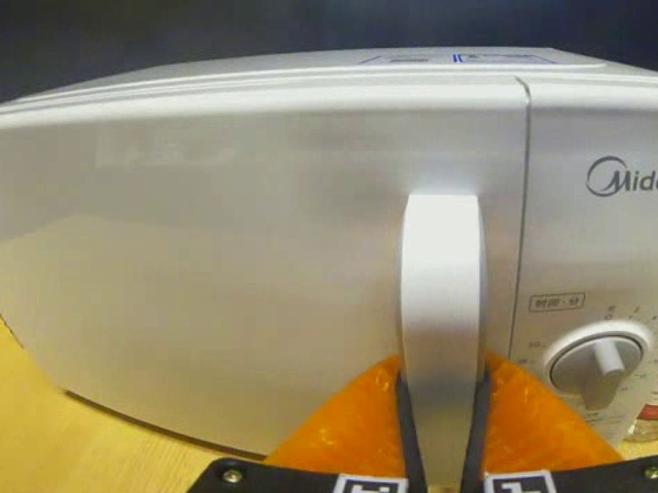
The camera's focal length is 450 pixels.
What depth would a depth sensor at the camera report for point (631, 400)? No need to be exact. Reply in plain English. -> The depth at point (631, 400) is 6 in.
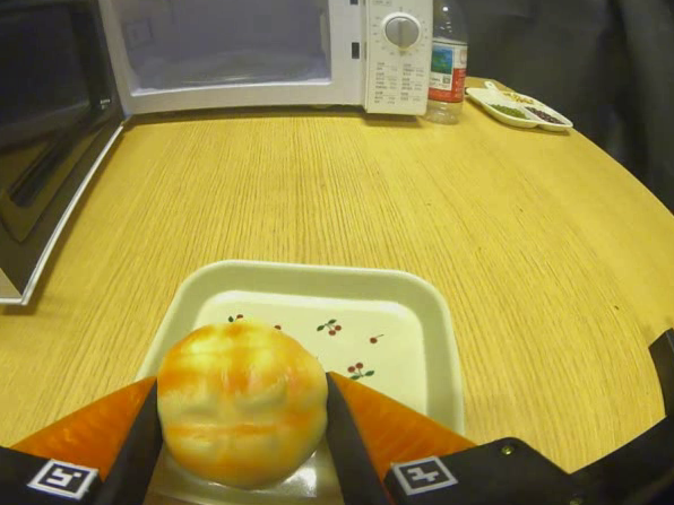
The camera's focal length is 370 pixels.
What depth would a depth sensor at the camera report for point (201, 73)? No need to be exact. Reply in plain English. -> The depth at point (201, 73) is 14 in.
